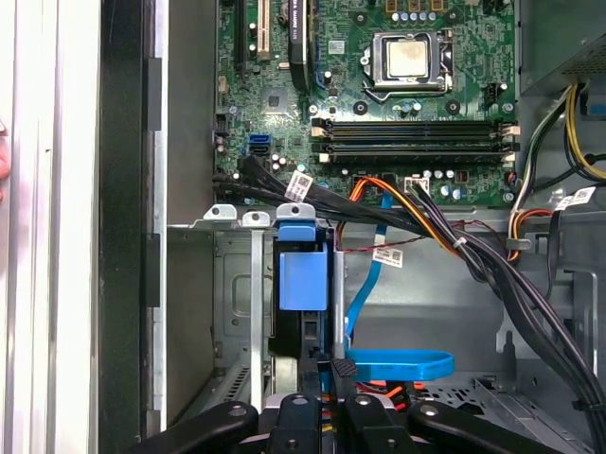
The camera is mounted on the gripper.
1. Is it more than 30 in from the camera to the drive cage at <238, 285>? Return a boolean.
False
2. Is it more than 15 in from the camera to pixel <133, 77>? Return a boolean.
False
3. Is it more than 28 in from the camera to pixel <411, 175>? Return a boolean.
False
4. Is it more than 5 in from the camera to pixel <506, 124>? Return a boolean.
True
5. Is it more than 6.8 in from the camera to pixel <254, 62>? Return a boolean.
True
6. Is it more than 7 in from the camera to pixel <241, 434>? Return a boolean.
False
